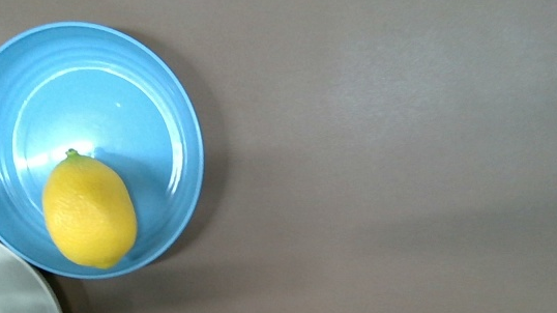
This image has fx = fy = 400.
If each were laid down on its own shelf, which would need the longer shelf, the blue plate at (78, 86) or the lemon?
the blue plate

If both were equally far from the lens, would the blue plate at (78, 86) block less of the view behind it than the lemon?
no

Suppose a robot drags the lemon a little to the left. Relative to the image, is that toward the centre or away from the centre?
away from the centre

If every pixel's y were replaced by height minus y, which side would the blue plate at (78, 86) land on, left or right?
left

